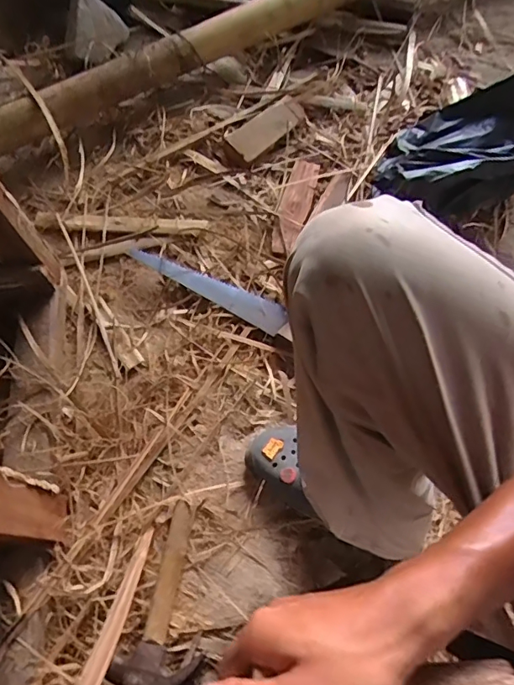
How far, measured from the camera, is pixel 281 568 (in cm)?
67.0

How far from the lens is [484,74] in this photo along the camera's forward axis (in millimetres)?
1093

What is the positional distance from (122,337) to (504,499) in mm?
609

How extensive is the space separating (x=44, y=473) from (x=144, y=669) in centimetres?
26.7

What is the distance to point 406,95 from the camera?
3.464 ft

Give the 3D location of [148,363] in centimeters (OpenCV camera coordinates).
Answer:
(-16.9, 3.2, 77.2)

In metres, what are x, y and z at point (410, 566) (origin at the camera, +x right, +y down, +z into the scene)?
(0.090, 0.131, 0.290)

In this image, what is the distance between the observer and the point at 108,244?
85.4cm

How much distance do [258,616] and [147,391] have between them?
19.48 inches

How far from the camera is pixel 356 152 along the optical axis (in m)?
0.964

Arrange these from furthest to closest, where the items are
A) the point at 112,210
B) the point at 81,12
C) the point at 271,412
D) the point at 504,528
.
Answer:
1. the point at 81,12
2. the point at 112,210
3. the point at 271,412
4. the point at 504,528

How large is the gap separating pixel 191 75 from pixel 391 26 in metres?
0.459

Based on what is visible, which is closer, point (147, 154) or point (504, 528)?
point (504, 528)

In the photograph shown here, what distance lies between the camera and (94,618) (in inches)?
24.35

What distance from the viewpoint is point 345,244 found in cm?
34.1

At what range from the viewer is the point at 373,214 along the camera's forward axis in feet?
1.143

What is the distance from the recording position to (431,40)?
108.6 cm

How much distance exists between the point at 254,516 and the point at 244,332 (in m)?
0.277

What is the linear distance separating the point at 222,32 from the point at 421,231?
0.971 meters

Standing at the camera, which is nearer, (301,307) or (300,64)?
(301,307)

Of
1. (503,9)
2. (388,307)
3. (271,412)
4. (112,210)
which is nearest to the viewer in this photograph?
(388,307)

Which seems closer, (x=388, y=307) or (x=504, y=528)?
(x=504, y=528)

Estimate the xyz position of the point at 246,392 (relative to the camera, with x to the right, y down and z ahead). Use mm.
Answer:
(-16, 76, 757)
